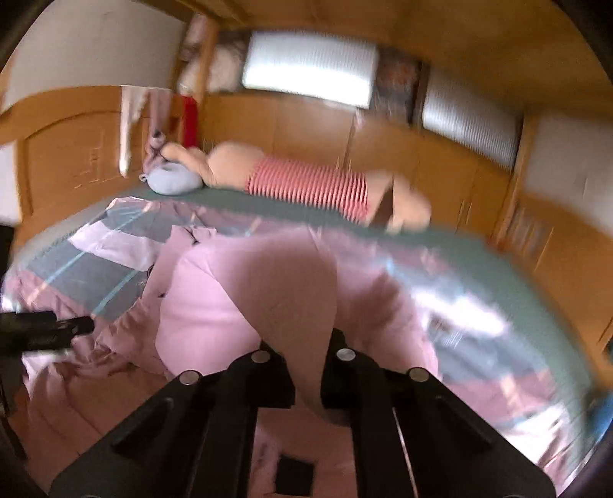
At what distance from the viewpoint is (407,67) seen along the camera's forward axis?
3.460 feet

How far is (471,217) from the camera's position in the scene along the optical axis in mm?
1158

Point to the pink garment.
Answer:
(276, 291)

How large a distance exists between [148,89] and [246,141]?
2.105 ft

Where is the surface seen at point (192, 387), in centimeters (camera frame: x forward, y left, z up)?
(6.0, 3.6, -4.4)

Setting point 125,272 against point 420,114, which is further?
point 420,114

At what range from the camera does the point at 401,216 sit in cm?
92.7

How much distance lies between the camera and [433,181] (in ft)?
3.692

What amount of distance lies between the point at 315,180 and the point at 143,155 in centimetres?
80.1

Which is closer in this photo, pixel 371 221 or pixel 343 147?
pixel 371 221

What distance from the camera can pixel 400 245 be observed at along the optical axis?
2.635 ft

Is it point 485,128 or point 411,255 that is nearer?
point 411,255

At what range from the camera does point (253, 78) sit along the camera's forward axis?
1093 mm

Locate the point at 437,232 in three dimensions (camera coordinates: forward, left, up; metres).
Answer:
(1.066, -0.684, 0.089)

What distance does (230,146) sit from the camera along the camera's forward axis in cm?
102.6

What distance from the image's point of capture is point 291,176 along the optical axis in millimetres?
1017

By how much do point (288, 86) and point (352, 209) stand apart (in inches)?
32.44

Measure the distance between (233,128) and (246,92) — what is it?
0.806ft
